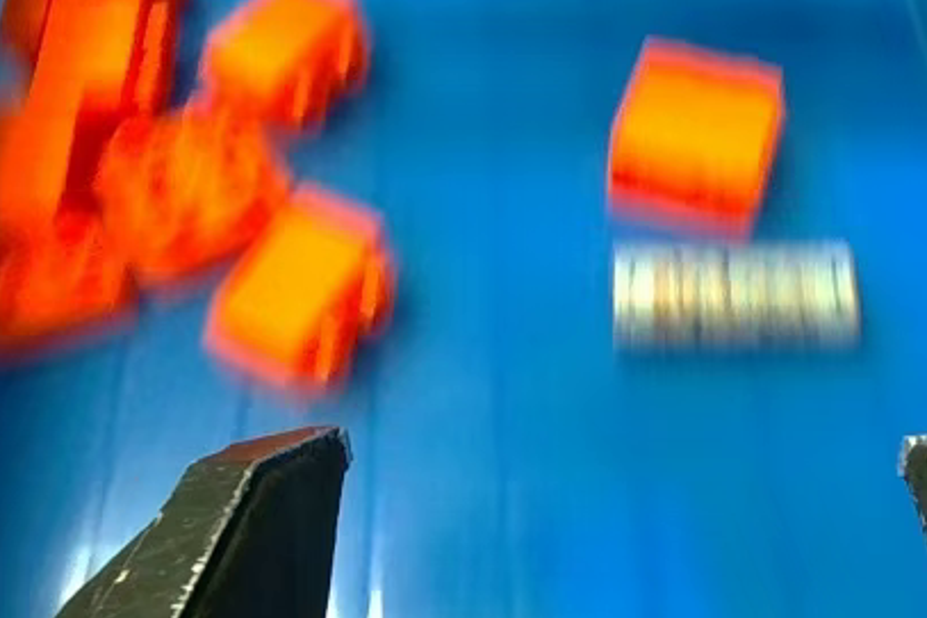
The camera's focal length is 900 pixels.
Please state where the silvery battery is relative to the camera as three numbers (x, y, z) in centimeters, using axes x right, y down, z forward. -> [4.2, -2.8, 16.8]
